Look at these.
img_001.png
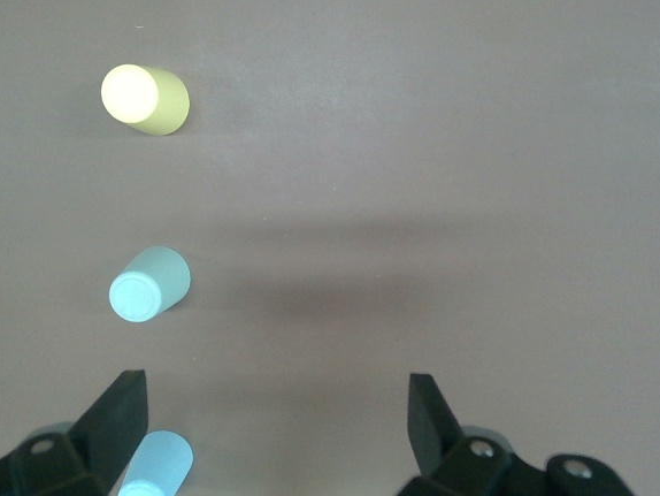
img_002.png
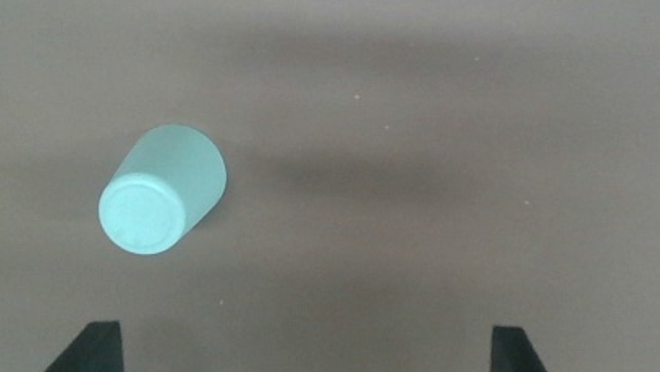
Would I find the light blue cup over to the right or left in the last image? Left.
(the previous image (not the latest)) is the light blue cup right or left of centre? Left.
